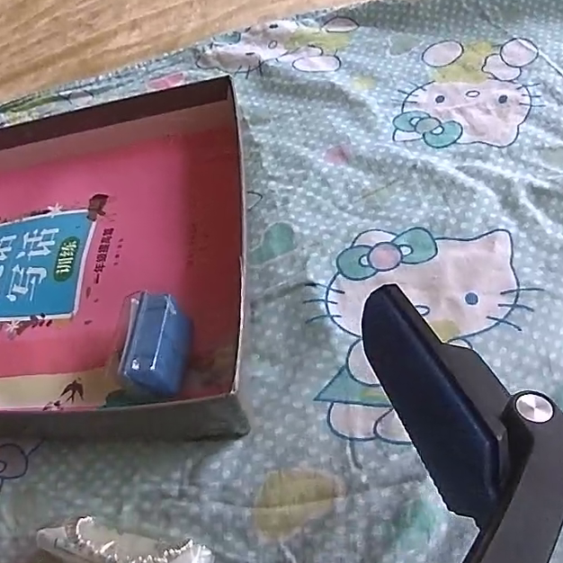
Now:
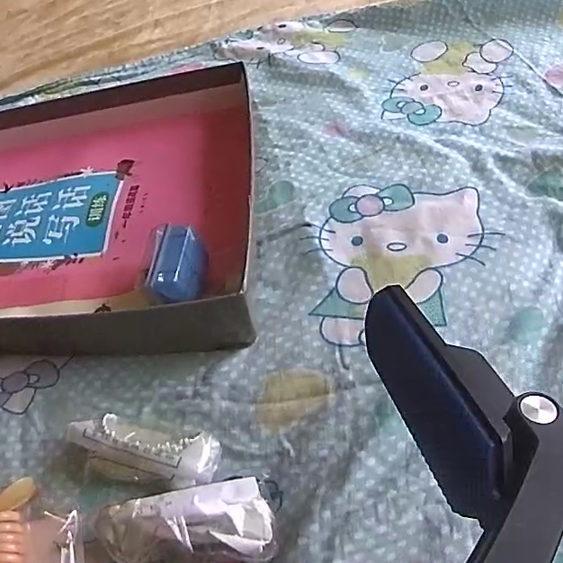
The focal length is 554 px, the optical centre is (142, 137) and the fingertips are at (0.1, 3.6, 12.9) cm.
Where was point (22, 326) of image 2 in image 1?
out of view
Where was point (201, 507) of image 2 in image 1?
out of view
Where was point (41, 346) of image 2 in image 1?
[7, 428]
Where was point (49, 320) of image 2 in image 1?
[9, 412]
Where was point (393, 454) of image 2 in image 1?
out of view
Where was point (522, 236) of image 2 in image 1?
[562, 291]
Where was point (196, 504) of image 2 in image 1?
out of view
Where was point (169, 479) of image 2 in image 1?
out of view
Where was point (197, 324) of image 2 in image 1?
[181, 414]
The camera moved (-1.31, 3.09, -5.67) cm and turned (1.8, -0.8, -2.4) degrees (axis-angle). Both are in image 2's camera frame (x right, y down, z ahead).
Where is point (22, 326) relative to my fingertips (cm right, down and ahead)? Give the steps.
In image 1: out of view, so can't triangulate
Depth ≈ 27.3 cm
Right of the camera ≈ -6.2 cm
Down from the camera ≈ 9.9 cm
From the fingertips = (right, down, depth) − fingertips = (-6.2, 9.9, 27.3) − (0.1, 3.6, 12.9) = (-6.3, 6.3, 14.4) cm
Between the fingers? no
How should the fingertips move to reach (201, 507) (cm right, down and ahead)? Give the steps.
In image 1: out of view, so can't triangulate
Depth ≈ 18.6 cm
Right of the camera ≈ 2.4 cm
Down from the camera ≈ 14.9 cm
From the fingertips = (right, down, depth) − fingertips = (2.4, 14.9, 18.6) − (0.1, 3.6, 12.9) = (2.3, 11.3, 5.7) cm
Between the fingers? no
